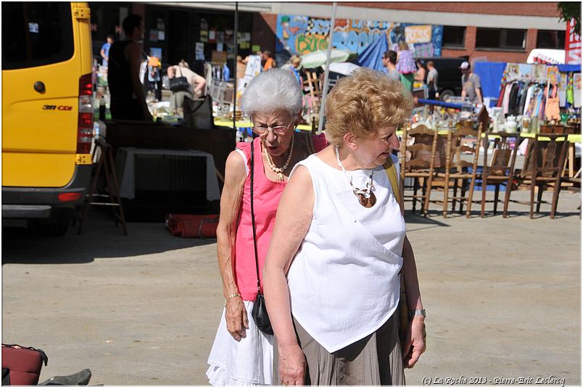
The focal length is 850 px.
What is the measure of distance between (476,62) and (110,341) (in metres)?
27.4

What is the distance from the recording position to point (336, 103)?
8.89ft

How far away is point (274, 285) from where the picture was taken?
8.77 ft

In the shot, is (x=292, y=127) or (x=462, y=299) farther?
(x=462, y=299)

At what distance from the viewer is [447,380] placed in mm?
4891

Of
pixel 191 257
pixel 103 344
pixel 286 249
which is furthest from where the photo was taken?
pixel 191 257

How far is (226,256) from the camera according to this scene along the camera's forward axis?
3217mm

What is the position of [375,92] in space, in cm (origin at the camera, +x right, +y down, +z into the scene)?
(26, -32, 266)

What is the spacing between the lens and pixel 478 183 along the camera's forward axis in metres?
12.2

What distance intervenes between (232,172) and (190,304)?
336 centimetres

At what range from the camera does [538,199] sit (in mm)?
11789

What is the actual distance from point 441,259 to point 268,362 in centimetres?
547

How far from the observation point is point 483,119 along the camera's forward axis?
1466 centimetres

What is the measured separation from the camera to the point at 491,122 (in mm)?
16578

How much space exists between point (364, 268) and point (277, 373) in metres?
0.49

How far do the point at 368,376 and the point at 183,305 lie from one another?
3.83 m

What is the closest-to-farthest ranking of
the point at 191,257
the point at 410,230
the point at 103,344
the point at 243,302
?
the point at 243,302 → the point at 103,344 → the point at 191,257 → the point at 410,230

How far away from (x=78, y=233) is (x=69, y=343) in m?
3.69

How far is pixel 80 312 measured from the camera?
239 inches

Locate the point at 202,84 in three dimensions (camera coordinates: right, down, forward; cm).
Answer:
(-158, -195, 1508)

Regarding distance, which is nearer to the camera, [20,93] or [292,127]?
[292,127]

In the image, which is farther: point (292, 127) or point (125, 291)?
point (125, 291)

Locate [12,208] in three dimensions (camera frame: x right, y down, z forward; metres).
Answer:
(-2.32, 0.12, 7.05)
